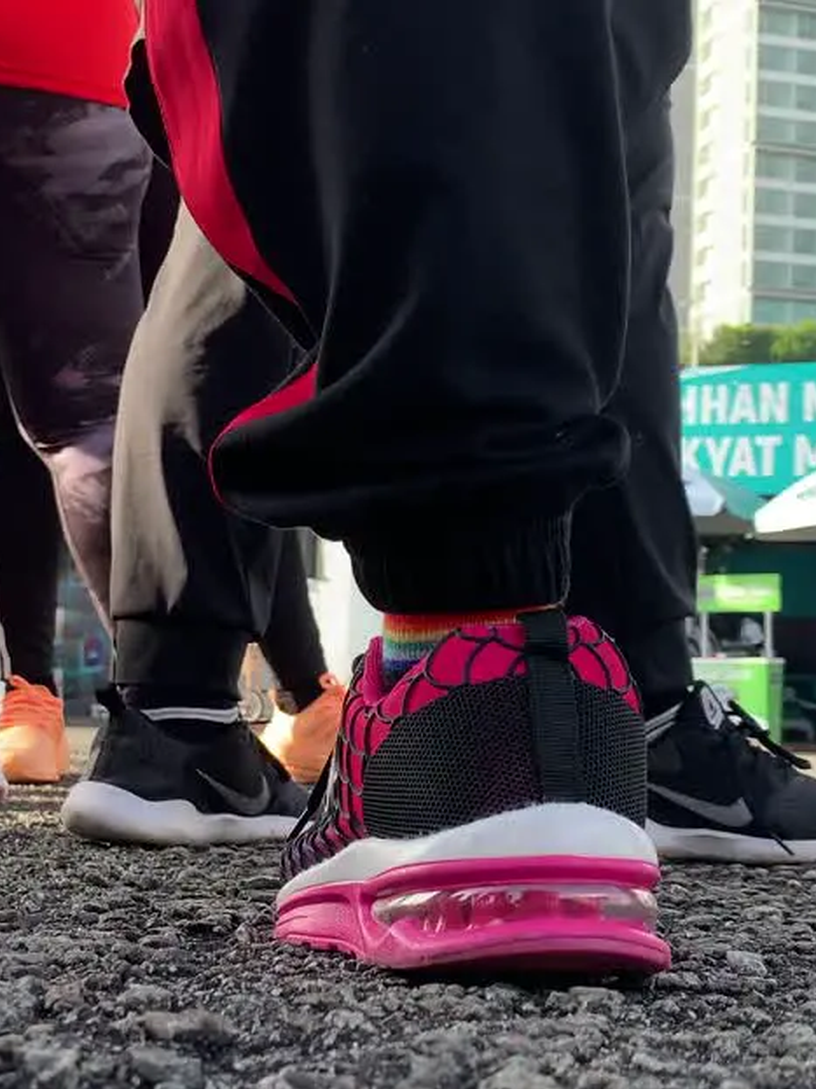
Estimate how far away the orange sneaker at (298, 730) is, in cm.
249.4
